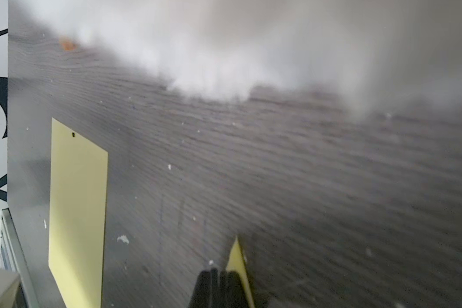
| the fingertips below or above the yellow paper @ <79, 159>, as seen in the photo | below |
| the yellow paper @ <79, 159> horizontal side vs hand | left |
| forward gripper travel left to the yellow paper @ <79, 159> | 4.9 in |
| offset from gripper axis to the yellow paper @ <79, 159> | 4.5 in left / 1.5 in down |
